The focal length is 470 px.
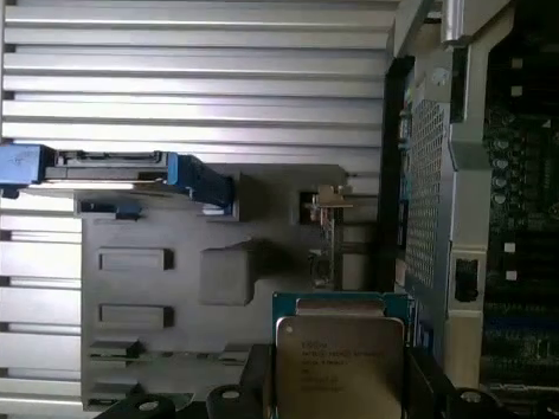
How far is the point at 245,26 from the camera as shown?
1.283ft

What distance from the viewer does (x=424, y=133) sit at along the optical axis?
27.6cm

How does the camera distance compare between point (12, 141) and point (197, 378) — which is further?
point (12, 141)

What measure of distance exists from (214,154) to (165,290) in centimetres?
11.9

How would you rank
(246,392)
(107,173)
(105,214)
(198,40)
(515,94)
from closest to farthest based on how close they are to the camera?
(246,392), (107,173), (515,94), (105,214), (198,40)

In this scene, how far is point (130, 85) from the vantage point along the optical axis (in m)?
0.40

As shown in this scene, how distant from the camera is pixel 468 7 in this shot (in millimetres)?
214

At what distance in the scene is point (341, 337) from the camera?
13.9cm

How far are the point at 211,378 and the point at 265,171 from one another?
0.564 ft

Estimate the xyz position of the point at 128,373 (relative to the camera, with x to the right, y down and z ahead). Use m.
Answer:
(-0.124, 0.135, 0.383)

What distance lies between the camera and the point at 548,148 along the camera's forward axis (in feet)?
1.15

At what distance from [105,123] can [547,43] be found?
0.35 m

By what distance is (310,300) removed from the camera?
150 mm

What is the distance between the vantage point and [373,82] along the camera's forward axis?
0.38 meters

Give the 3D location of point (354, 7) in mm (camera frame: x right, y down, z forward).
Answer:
(61, -164, 381)

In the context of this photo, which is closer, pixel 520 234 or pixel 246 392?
pixel 246 392

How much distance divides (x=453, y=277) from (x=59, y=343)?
0.34 metres

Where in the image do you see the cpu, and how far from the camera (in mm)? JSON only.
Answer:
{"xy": [338, 372], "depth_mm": 139}
